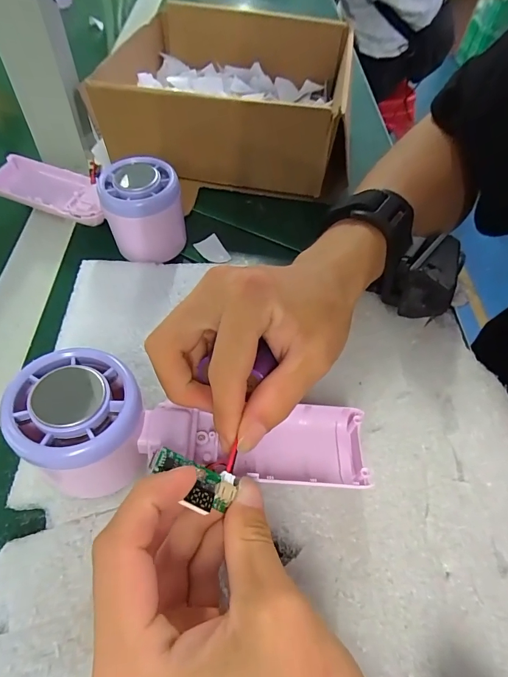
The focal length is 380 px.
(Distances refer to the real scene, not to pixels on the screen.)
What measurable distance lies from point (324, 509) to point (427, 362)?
0.121 m

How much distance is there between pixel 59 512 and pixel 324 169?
0.321 meters

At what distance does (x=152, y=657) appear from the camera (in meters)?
0.091

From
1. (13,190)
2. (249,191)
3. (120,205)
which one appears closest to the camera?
(120,205)

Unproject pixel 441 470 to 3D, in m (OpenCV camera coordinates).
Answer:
(0.102, 0.073, 0.204)

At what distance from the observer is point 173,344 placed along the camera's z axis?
17.1 centimetres

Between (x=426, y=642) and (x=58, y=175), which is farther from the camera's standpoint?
(x=58, y=175)

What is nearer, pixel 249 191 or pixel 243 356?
pixel 243 356

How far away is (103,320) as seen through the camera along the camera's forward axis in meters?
0.252

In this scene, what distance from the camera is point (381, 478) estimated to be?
0.200 meters

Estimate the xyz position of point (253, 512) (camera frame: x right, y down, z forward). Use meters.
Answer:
(0.000, 0.070, 0.144)

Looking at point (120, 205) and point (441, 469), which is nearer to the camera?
point (441, 469)

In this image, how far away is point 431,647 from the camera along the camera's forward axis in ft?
0.504

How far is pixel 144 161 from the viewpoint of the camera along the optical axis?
28.6 cm

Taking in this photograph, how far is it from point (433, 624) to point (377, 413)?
0.105 metres

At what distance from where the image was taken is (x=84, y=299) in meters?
0.260

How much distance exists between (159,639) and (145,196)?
0.812 ft

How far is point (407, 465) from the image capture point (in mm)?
204

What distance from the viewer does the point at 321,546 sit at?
17.8 centimetres

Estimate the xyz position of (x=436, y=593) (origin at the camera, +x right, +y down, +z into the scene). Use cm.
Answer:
(8.4, 11.8, 16.6)

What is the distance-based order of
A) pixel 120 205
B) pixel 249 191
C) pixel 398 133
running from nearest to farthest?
pixel 120 205 < pixel 249 191 < pixel 398 133

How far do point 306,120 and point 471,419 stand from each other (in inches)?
9.84

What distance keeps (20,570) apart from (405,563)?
180 millimetres
